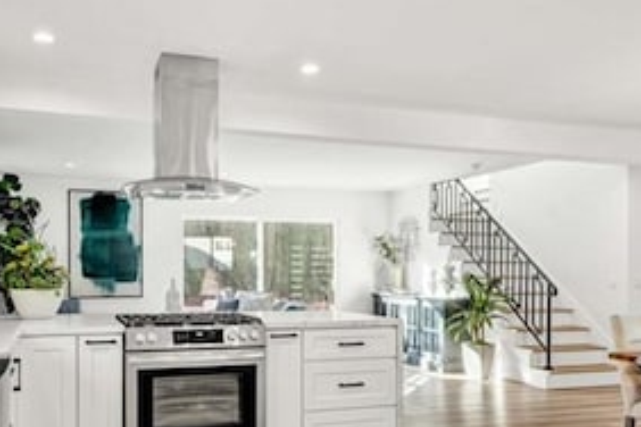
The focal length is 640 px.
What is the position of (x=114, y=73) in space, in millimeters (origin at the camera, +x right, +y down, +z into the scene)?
(-1422, -948, 4346)

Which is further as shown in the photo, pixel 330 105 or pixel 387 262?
pixel 387 262

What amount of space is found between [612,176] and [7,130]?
19.8 feet

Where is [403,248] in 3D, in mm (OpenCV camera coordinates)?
(1253, 583, 10349)

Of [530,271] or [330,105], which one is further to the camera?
[530,271]

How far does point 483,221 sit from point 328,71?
17.8 feet

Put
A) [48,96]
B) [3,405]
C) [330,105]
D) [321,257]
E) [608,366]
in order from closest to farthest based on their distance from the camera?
1. [3,405]
2. [48,96]
3. [330,105]
4. [608,366]
5. [321,257]

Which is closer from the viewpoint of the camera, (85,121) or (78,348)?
(78,348)

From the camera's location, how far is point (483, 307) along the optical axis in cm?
731

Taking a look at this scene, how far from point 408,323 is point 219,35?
5.72 metres

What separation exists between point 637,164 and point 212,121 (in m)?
4.61

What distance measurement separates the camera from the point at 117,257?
843cm

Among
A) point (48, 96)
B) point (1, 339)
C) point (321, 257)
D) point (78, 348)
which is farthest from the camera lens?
point (321, 257)

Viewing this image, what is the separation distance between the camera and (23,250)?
3573 millimetres

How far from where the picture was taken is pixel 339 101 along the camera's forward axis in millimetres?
5190

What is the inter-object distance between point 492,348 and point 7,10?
6.00 m

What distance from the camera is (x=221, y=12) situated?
3.40 meters

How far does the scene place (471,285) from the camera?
7474mm

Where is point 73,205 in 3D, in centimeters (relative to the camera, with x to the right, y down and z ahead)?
(-331, -10, 831)

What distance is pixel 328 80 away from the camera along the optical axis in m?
4.63

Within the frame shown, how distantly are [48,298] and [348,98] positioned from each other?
2.76 m

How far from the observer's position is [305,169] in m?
8.31

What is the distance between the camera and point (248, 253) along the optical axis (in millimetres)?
9828
